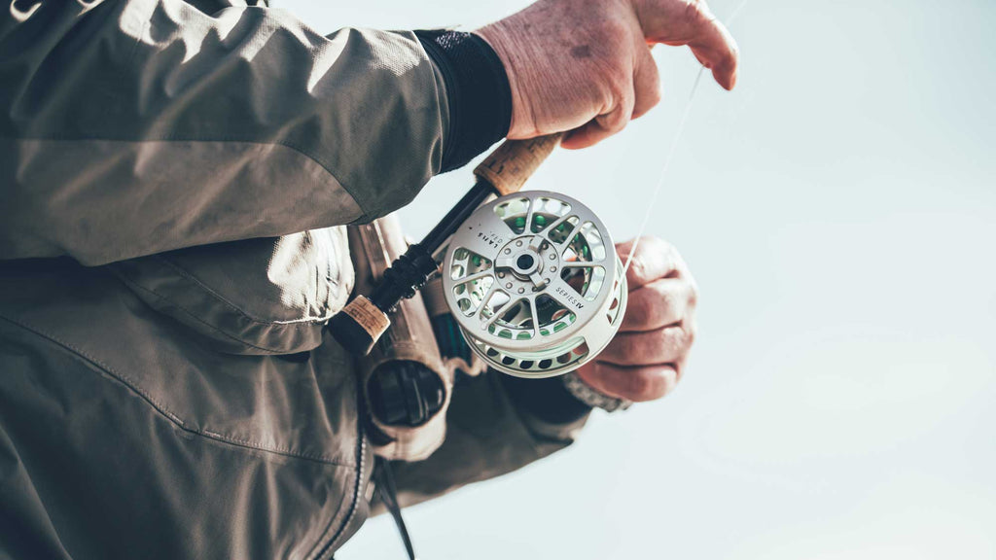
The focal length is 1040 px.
Depth comparison between the cork rod grip seen at <515, 161> and point <85, 205>: which is farther?
Answer: cork rod grip seen at <515, 161>
So is the black sleeve cuff seen at <469, 93> further from the camera than 71 cm, would you say? Write 1 for yes and 0 for no.
Answer: 0
i need the depth for point <580, 101>
Measure in cm. Digits only.
Answer: 53.2
